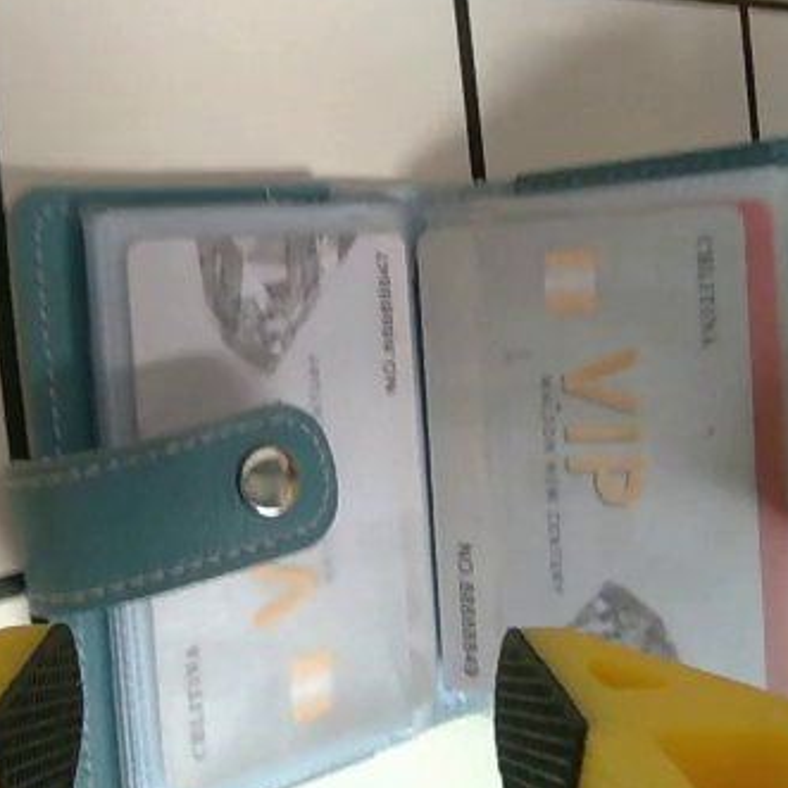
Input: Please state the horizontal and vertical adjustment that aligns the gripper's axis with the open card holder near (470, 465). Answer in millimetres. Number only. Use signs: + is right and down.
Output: [34, 27]
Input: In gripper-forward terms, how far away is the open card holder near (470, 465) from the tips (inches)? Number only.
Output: 2.9
